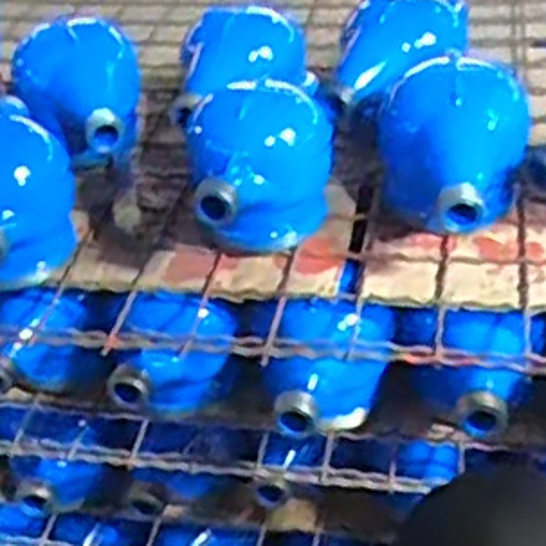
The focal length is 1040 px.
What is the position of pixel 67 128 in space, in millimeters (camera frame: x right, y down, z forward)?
(-136, -96, 688)

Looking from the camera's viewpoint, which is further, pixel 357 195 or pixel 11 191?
pixel 357 195

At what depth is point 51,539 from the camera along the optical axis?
0.69 meters

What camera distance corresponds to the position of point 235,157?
0.58 meters

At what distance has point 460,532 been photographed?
0.43 m

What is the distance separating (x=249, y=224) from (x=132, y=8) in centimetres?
43.2

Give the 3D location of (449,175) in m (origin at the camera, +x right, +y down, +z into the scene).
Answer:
(0.096, -0.053, 0.582)

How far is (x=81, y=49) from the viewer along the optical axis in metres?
0.69

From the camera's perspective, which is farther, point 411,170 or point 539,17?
point 539,17

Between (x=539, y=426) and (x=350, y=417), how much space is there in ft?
0.36

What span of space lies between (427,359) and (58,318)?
228mm

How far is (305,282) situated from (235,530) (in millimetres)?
210

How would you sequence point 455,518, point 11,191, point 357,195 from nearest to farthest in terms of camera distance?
point 455,518 < point 11,191 < point 357,195

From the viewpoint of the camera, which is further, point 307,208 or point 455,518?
point 307,208

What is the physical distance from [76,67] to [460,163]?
266 mm

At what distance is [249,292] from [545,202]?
0.19m

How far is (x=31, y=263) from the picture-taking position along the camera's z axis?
0.61 meters

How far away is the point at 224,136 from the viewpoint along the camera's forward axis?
59.3 centimetres

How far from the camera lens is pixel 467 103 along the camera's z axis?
0.58 m

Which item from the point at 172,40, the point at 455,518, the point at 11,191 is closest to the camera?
the point at 455,518

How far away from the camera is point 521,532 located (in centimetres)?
42.0

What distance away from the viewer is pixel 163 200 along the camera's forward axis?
67.7cm

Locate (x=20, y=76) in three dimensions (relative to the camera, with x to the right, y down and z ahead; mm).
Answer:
(-169, -131, 693)
